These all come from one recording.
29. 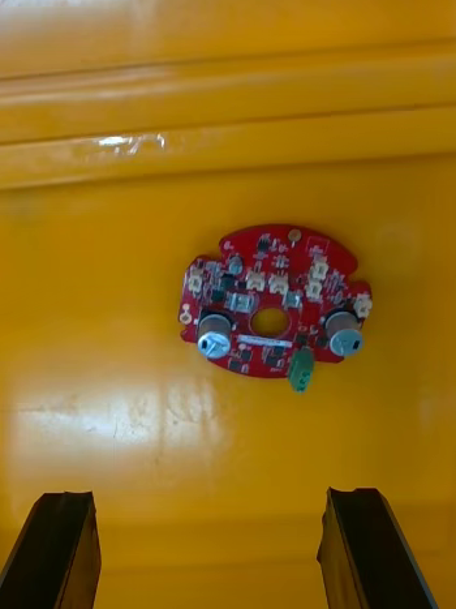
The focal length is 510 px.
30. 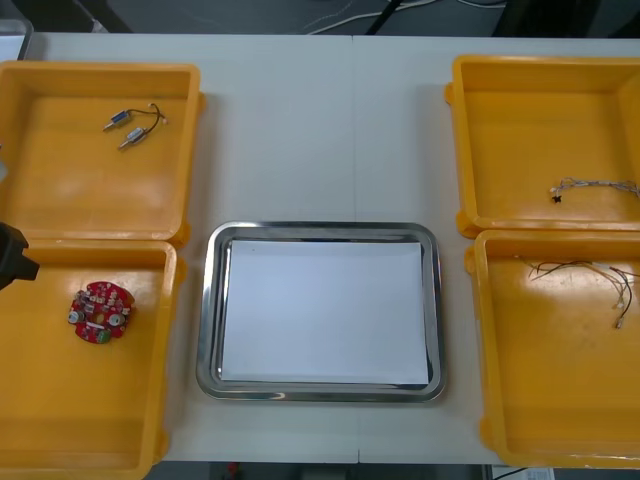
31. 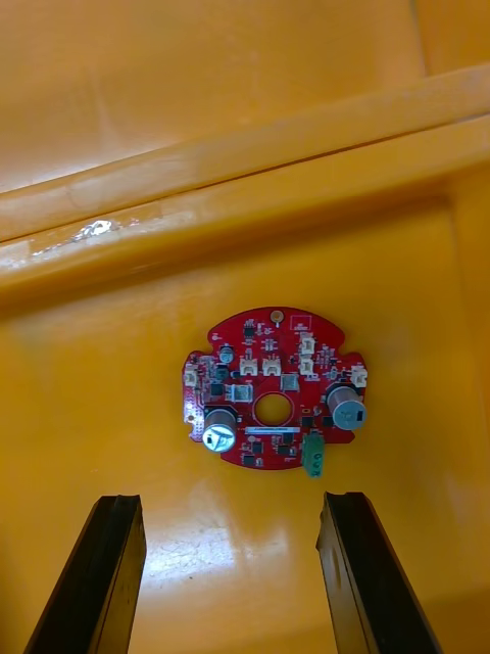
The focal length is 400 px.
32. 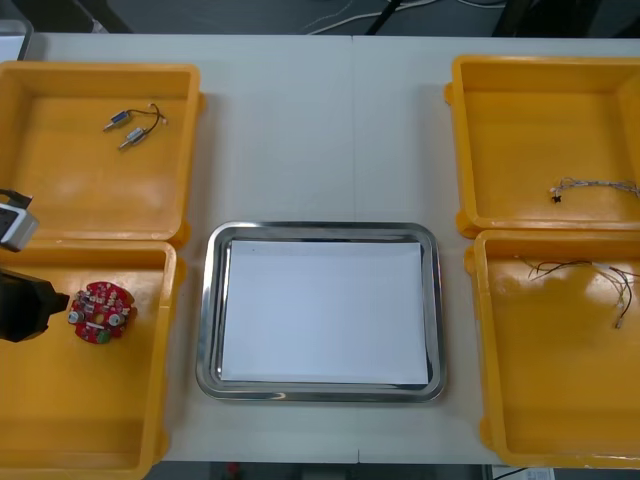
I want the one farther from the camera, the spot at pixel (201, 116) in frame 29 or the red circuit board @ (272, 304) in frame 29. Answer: The red circuit board @ (272, 304) in frame 29.
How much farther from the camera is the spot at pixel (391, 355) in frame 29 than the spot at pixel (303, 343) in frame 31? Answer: 9.2 cm.
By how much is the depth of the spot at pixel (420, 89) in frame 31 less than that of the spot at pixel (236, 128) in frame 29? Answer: 3.5 cm.
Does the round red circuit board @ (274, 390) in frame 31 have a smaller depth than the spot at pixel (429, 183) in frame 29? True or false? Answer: True.
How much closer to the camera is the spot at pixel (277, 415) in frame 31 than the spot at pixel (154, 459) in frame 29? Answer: 9.8 cm.
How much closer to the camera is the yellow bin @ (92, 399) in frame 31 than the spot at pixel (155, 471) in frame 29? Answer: 9.8 cm.
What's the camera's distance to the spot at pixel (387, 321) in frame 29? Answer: 26.7 cm.
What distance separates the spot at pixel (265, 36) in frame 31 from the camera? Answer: 18.5 cm.
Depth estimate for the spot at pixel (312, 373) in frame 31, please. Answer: 19.4 cm.
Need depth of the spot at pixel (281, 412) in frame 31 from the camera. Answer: 20.5 cm.
